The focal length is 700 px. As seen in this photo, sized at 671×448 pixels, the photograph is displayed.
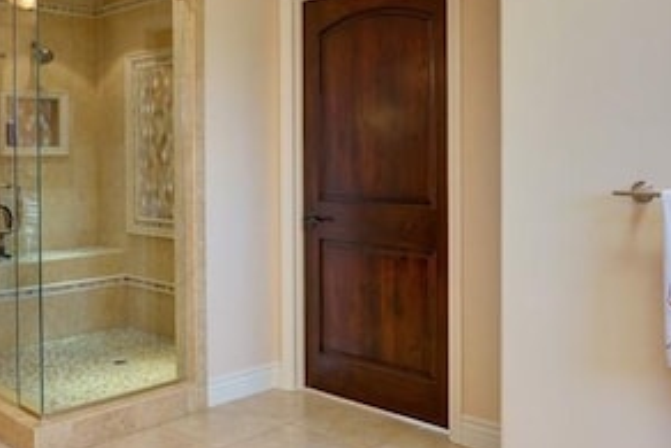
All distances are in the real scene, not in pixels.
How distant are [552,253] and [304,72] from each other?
192 centimetres

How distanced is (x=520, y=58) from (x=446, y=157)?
40.6 inches

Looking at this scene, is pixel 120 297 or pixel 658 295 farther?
pixel 120 297

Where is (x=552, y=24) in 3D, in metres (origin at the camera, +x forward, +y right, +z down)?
(2.13, 0.64, -0.60)

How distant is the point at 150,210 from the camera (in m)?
4.11

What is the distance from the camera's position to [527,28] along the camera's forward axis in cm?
218

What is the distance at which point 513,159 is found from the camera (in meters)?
2.25

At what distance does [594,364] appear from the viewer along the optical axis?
2.17m

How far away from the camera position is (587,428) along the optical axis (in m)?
2.20

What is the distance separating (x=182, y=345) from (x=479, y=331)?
58.2 inches

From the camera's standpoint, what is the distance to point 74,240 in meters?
4.24

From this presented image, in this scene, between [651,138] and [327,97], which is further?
[327,97]

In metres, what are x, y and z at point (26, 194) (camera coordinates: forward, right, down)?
(3.70, -1.71, -0.17)

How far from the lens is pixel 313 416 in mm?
3549

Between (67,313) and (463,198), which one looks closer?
(463,198)

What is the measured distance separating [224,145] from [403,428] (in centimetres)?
163

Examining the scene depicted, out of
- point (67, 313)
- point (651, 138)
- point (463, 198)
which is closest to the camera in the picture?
point (651, 138)

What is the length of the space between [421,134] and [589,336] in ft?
4.58

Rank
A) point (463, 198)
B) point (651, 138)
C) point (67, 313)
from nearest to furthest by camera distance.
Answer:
1. point (651, 138)
2. point (463, 198)
3. point (67, 313)

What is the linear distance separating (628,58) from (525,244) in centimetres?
62

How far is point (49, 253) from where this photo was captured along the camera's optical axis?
3989 mm

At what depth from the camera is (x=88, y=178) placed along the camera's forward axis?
427 centimetres

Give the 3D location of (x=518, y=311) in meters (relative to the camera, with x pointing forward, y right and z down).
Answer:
(2.29, 0.55, 0.26)
